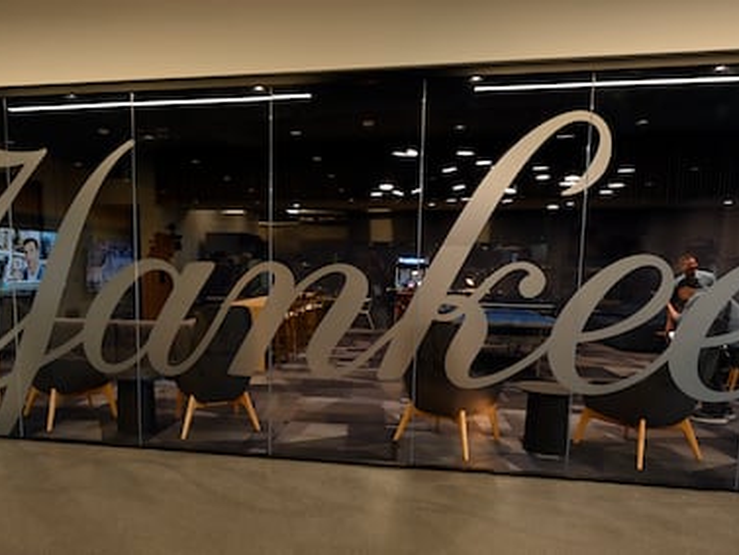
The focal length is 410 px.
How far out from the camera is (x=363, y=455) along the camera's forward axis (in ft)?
10.7

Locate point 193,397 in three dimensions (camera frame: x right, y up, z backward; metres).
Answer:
(-1.46, -1.01, -3.60)

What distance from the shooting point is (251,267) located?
3490 millimetres

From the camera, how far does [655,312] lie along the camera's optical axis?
285 cm

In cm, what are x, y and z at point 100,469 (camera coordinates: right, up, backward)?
(-194, -141, -319)

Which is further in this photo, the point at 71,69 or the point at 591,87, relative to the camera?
the point at 71,69

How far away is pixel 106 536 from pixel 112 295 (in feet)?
6.15

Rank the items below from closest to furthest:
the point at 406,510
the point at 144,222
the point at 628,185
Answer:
the point at 406,510, the point at 628,185, the point at 144,222

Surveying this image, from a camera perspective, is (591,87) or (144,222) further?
(144,222)

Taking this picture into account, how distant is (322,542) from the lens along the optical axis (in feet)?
7.57

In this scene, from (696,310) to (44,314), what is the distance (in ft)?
17.1

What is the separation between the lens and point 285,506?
266 centimetres

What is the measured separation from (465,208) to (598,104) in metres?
1.20

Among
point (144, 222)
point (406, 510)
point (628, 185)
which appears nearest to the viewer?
point (406, 510)

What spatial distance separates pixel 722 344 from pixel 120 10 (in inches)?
200

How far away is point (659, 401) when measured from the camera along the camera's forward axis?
2.86 metres

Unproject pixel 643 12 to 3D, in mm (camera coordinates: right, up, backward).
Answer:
(1827, 1749, -2507)

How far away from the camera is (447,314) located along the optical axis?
309cm

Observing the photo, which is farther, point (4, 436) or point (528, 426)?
point (4, 436)

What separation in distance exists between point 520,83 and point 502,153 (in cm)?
51

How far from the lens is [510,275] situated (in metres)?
3.08

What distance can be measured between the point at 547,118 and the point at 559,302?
1.39m

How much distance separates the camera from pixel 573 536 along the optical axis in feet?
7.44
